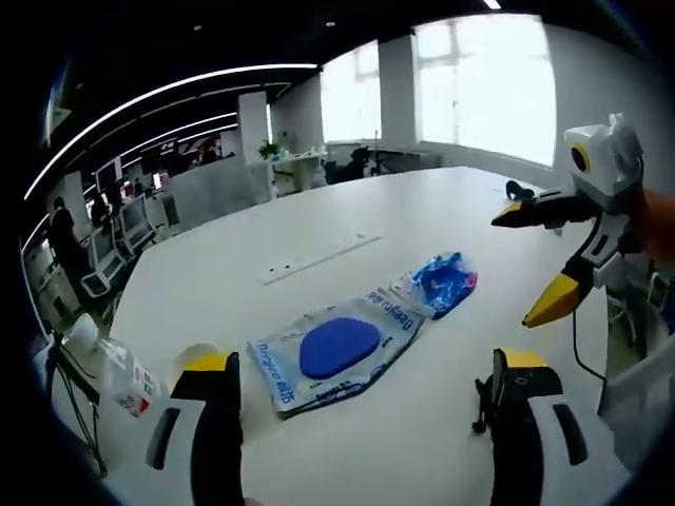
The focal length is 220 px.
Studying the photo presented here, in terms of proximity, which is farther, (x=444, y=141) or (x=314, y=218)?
(x=444, y=141)

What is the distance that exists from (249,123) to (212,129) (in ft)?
3.91

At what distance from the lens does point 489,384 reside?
196 mm

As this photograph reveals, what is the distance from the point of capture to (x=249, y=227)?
65.6 cm

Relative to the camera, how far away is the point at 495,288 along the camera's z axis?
13.88 inches

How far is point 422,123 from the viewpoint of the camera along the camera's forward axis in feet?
7.80

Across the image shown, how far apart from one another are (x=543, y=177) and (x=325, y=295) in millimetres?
2307

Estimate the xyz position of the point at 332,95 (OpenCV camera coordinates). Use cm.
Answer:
(-49.9, -309.1, 334.4)

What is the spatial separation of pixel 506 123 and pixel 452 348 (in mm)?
2425

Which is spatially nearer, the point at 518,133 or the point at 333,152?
the point at 518,133

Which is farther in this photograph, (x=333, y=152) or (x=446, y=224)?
(x=333, y=152)

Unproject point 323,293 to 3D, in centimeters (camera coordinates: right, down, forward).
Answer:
(-6.1, 5.7, 37.3)

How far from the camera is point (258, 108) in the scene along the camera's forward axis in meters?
4.15

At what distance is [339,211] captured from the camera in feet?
2.37

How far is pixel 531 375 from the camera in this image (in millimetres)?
65

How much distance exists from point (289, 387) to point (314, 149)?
375.6 cm

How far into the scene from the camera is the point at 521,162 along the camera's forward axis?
1.62 meters

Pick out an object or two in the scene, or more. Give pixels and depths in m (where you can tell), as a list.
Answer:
- white table [422,199]: 0.800 m
- small blue crumpled packet [439,283]: 0.357 m
- long white power strip [316,257]: 0.473 m
- white paper cup [182,364]
- clear plastic bottle [105,367]
